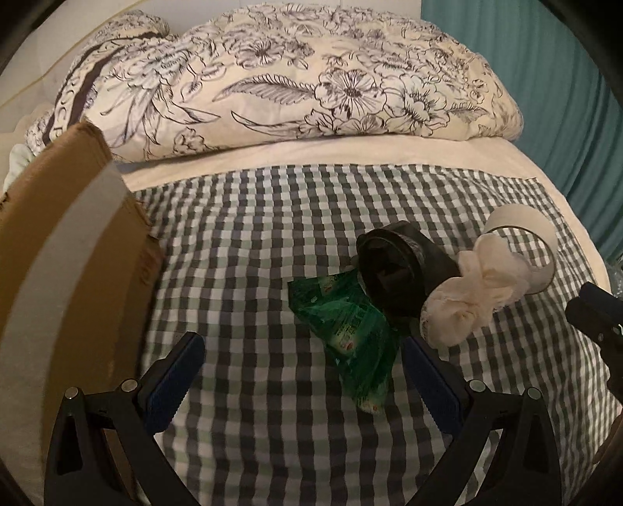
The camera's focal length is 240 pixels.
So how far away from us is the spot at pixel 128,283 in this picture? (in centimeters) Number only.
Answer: 13.9
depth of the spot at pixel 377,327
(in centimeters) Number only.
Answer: 12.8
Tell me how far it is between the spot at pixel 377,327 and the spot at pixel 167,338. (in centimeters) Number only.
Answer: 15.0
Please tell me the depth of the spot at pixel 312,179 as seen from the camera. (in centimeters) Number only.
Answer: 25.3
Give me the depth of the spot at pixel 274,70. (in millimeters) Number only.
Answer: 240
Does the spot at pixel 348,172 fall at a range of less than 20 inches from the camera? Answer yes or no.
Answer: Yes.
